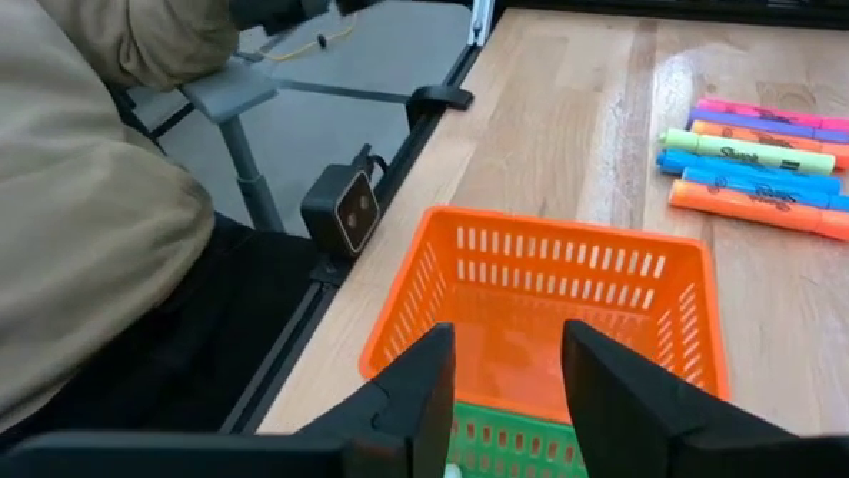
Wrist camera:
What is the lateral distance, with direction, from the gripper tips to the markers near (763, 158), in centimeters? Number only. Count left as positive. -21.4
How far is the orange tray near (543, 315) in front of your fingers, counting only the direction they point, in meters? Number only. 0.155
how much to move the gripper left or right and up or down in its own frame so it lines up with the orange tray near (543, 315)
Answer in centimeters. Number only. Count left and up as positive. (-4.0, -7.4)
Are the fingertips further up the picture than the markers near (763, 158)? no
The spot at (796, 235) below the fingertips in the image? no
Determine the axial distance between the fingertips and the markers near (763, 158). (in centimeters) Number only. 24.9
